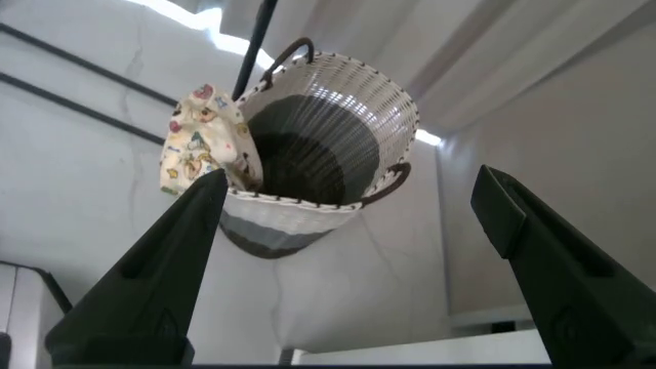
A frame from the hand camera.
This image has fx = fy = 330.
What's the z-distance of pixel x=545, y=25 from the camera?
103.1 centimeters
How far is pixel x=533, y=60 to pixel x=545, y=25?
12.8 centimeters
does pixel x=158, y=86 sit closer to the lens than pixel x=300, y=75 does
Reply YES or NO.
NO
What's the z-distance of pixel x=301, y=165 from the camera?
102.4 centimeters
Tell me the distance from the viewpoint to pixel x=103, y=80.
93.8 centimeters
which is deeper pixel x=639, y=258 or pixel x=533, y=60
pixel x=533, y=60
